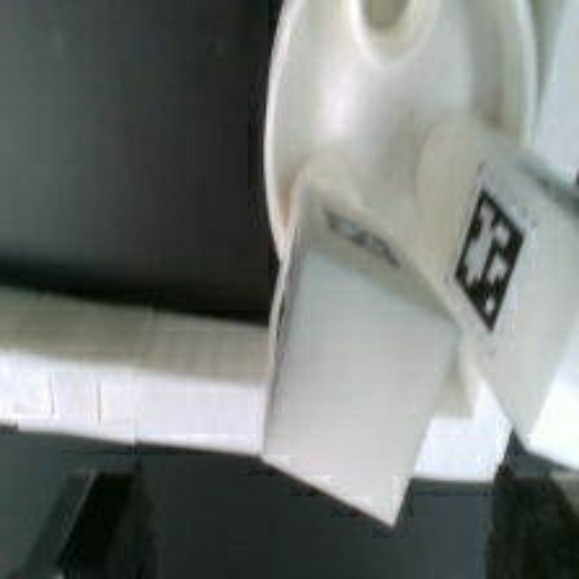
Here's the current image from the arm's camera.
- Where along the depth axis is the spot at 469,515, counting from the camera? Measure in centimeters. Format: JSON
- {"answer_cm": 23.8}
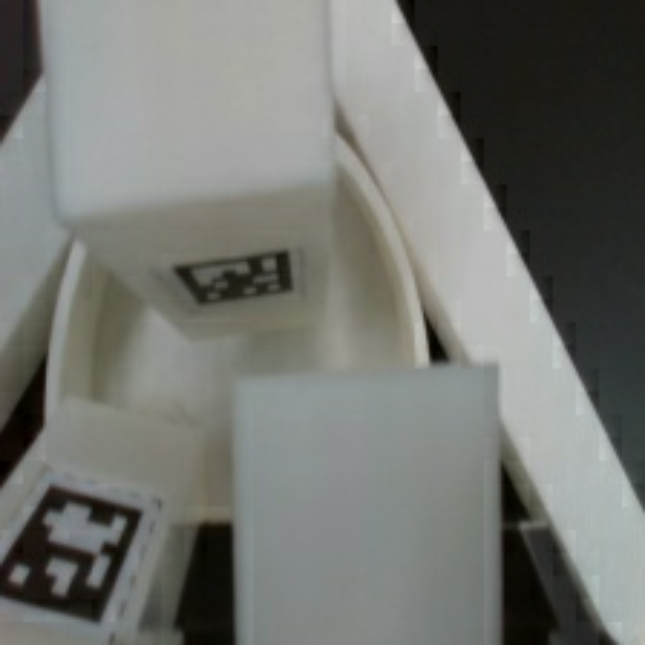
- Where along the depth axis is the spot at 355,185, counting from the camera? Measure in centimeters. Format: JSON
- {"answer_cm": 11.9}
